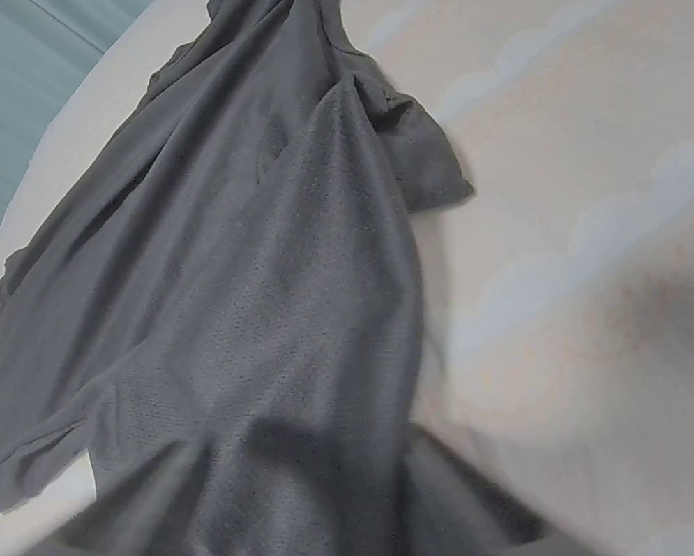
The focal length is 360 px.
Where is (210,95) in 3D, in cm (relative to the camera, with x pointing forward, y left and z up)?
(21.2, 8.9, 12.2)

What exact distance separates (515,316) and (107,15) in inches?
71.13

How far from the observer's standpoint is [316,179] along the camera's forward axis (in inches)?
5.94

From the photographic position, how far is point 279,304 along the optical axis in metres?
0.145

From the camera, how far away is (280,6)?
0.714ft

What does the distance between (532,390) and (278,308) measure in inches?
3.77

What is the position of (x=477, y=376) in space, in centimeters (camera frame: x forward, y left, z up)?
(9.6, -3.6, -2.7)

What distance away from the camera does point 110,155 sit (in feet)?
0.939

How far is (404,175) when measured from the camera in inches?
5.52

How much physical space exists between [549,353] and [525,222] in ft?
0.124

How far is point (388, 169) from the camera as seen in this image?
0.460ft

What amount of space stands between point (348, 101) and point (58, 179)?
0.580 meters

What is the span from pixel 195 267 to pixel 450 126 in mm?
134

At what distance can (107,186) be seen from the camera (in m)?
0.269

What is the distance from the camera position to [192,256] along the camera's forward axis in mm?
174

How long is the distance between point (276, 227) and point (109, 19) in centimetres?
171.5

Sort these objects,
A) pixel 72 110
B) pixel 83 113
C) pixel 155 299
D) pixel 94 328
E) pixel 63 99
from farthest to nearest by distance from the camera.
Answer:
pixel 63 99 > pixel 72 110 > pixel 83 113 > pixel 94 328 > pixel 155 299

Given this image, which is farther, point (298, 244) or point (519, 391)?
point (298, 244)

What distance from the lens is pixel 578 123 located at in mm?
101

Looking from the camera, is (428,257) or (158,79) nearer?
(428,257)

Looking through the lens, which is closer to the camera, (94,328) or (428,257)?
(428,257)

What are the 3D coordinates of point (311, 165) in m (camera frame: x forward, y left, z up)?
(0.151, 0.015, 0.049)

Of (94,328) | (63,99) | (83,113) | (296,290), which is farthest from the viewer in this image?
(63,99)
